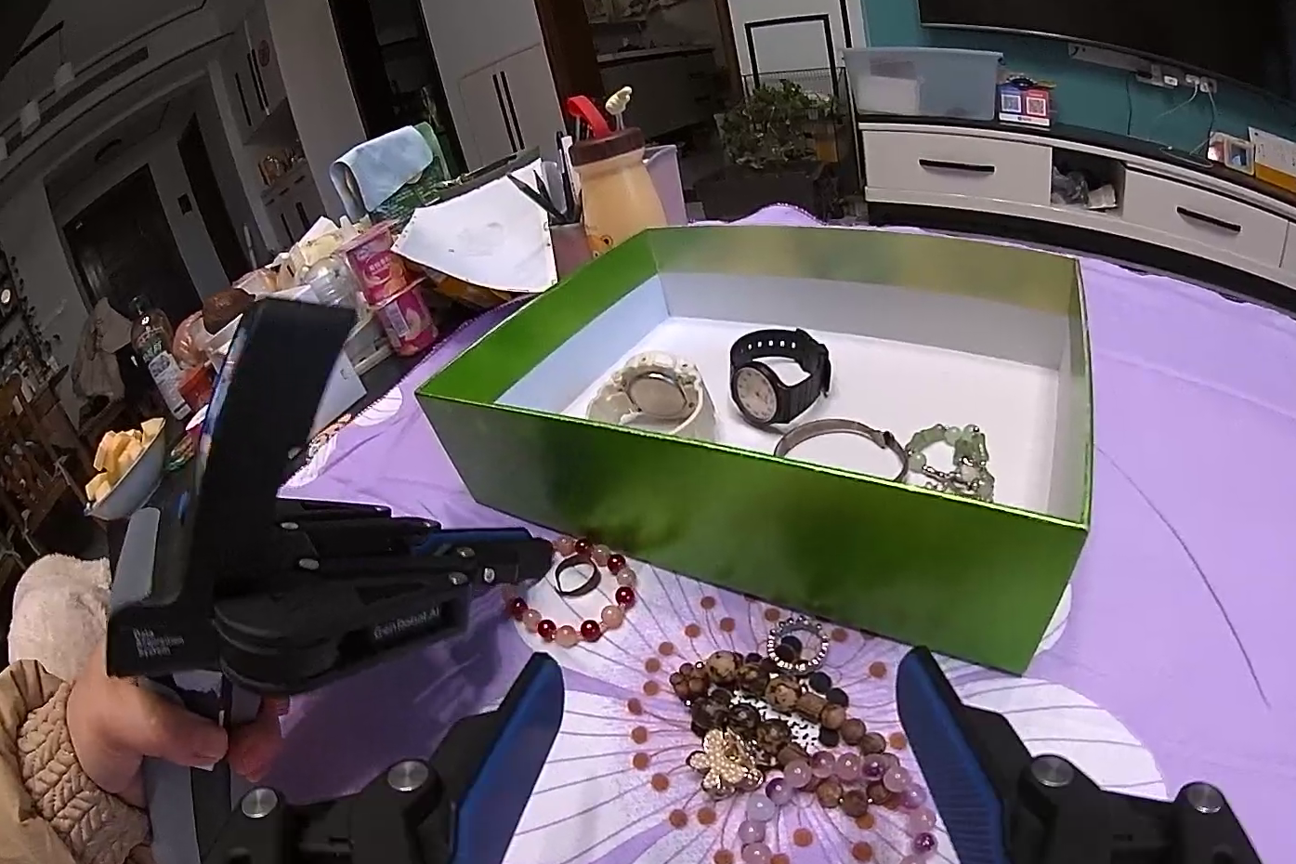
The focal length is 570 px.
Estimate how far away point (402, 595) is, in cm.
14.9
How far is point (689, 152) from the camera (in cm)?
318.6
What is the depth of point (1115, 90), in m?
1.17
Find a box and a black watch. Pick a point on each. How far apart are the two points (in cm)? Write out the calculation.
Box: at (955, 333), depth ≈ 30.5 cm
Black watch: at (769, 403), depth ≈ 27.3 cm
Gap across the image ≈ 12.4 cm
Depth gap = 30.5 - 27.3 = 3.2 cm
Distance = √(gap across the image² + depth gap²) = √(12.4² + 3.2²) = 12.8 cm
